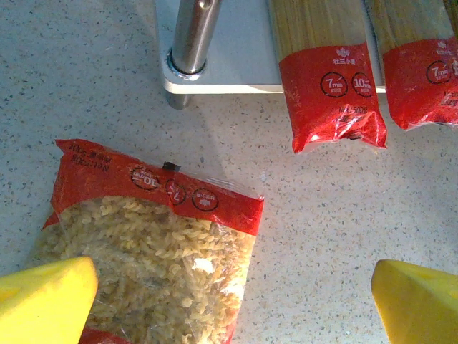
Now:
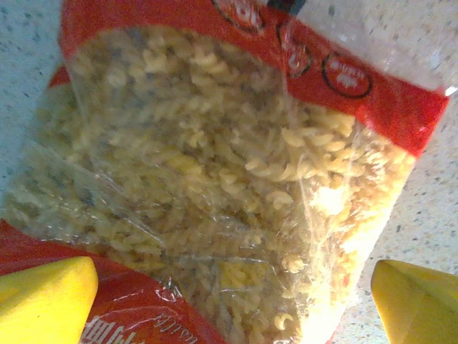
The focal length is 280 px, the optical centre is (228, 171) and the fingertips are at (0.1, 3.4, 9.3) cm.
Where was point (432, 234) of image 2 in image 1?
[286, 276]
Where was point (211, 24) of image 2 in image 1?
[132, 191]
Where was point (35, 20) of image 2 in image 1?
[29, 186]
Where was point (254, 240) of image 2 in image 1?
[166, 293]
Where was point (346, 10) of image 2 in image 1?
[209, 158]
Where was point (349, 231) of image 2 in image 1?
[223, 281]
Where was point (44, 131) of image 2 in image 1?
[41, 252]
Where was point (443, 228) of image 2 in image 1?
[291, 272]
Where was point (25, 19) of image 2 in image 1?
[22, 186]
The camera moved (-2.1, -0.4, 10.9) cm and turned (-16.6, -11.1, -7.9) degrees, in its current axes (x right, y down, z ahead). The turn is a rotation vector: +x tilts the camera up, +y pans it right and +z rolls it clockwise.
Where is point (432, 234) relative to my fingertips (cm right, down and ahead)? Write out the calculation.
Same point in image 1: (286, 276)
Lens distortion: small
With the camera's turn undone = (286, 276) rotated by (16.6, 11.1, 7.9) degrees = (330, 204)
Disparity in x = 330 - 432 = -102 px
Pixels from centre = 330 - 228 = 102 px
Depth = (focal length · move right - pixels from centre · move ahead) / disparity = (280 · (-2.1) - 102 · 10.9) / (-102) = (-588 - 1111.8) / (-102) = -1699.8 / (-102) = 16.7 cm
Right of the camera = (x - centre x) · depth / focal length = (432 - 228) · 16.7 / 280 = 12.2 cm
Down from the camera = (y - centre y) · depth / focal length = (234 - 171) · 16.7 / 280 = 3.8 cm
From the fingertips = (right, down, depth) - fingertips = (12.2, 3.8, 16.7) - (0.1, 3.4, 9.3) = (12.1, 0.4, 7.4) cm
Between the fingers? no
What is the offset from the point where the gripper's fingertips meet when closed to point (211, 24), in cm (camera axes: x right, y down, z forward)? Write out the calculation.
Same point in image 1: (132, 191)
Lens distortion: small
With the camera's turn undone = (132, 191) rotated by (16.6, 11.1, 7.9) degrees = (192, 100)
Disparity in y = 100 - 24 = 76 px
Pixels from centre = 100 - 171 = -71 px
Depth = (focal length · move down - pixels from centre · move ahead) / disparity = (280 · (-0.4) - (-71) · 10.9) / 76 = (-112 - (-773.9)) / 76 = 661.9 / 76 = 8.7 cm
Right of the camera = (x - centre x) · depth / focal length = (211 - 228) · 8.7 / 280 = -0.5 cm
Down from the camera = (y - centre y) · depth / focal length = (24 - 171) · 8.7 / 280 = -4.6 cm
From the fingertips = (right, down, depth) - fingertips = (-0.5, -4.6, 8.7) - (0.1, 3.4, 9.3) = (-0.6, -8.0, -0.6) cm
Between the fingers? no
